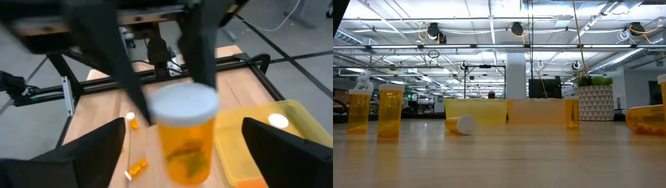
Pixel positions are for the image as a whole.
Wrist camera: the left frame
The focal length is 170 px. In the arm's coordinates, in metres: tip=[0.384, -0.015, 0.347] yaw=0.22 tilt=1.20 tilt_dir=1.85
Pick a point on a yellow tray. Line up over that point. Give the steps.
Yellow tray: at (235, 144)
Spot straight below the gripper: (183, 123)
Gap right in the image ≈ 0.127 m
Gap up in the image ≈ 0.185 m (measured in the arm's xy plane; from this camera angle, the point appears below the landing spot)
Image right, in the arm's axes = (cos(yaw), sin(yaw)) = (cos(0.22), sin(0.22)) = (0.976, 0.218)
Image up, in the arm's axes = (-sin(yaw), cos(yaw)) = (-0.218, 0.976)
Move = gap right × image right + gap up × image up = 0.127 × (0.976, 0.218) + 0.185 × (-0.218, 0.976) = (0.084, 0.208) m
Target = tip + move = (0.384, -0.015) + (0.084, 0.208) = (0.468, 0.193) m
Length of the move = √(0.084² + 0.208²) = 0.224 m
Lined up to begin with (within 0.02 m)? 0.224 ≥ 0.02, so no
